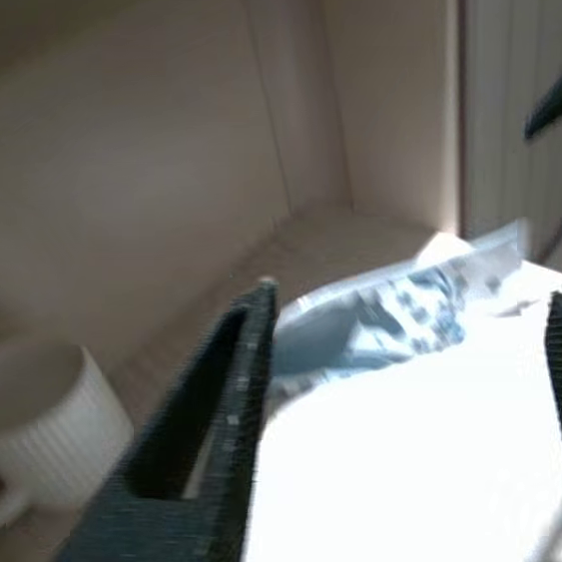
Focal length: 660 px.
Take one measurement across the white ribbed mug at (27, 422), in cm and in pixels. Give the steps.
Actual size ≈ 12.0 cm
Endpoints: (6, 342), (50, 508)
Size in the image = √((50 - 6)² + (508 - 342)²) = 172 px
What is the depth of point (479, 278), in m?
0.559
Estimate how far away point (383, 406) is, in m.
0.486
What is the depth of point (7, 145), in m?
0.408
